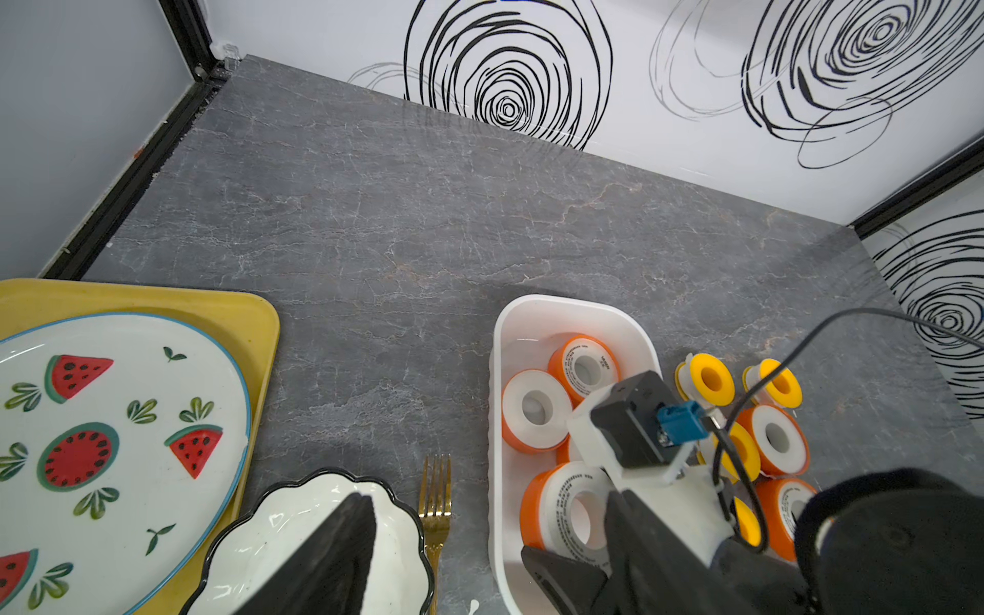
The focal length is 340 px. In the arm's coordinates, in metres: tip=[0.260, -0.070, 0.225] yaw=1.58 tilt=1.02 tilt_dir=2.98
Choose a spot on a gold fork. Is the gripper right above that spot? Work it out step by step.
Gold fork: at (435, 492)
Spot straight below the gripper: (423, 518)
Gap right in the image ≈ 0.012 m
Gap up in the image ≈ 0.019 m
Image right, in the arm's axes = (cos(yaw), sin(yaw)) = (cos(1.58), sin(1.58)) = (-0.009, 1.000)
Image up, in the arm's axes = (-sin(yaw), cos(yaw)) = (-1.000, -0.009)
Move = gap right × image right + gap up × image up = 0.012 × (-0.009, 1.000) + 0.019 × (-1.000, -0.009) = (-0.019, 0.012) m
Target = tip + move = (0.260, -0.070) + (-0.019, 0.012) = (0.241, -0.058) m
Length of the move = √((-0.019)² + 0.012²) = 0.022 m
Lined up (within 0.02 m)? 0.022 ≥ 0.02, so no
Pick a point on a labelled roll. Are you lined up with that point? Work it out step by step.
Labelled roll: at (538, 408)
Spot straight below the gripper: (423, 518)
Gap right in the image ≈ 0.105 m
Gap up in the image ≈ 0.087 m
Image right, in the arm's axes = (cos(yaw), sin(yaw)) = (cos(1.58), sin(1.58)) = (-0.009, 1.000)
Image up, in the arm's axes = (-sin(yaw), cos(yaw)) = (-1.000, -0.009)
Move = gap right × image right + gap up × image up = 0.105 × (-0.009, 1.000) + 0.087 × (-1.000, -0.009) = (-0.088, 0.104) m
Target = tip + move = (0.260, -0.070) + (-0.088, 0.104) = (0.172, 0.034) m
Length of the move = √((-0.088)² + 0.104²) = 0.136 m
Lined up (within 0.02 m)? 0.136 ≥ 0.02, so no
